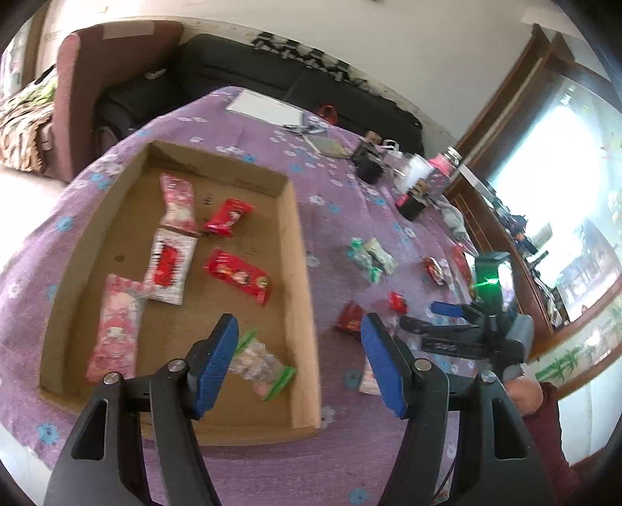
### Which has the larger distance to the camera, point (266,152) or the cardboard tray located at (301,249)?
point (266,152)

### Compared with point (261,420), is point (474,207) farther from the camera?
Yep

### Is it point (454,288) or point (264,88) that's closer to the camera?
point (454,288)

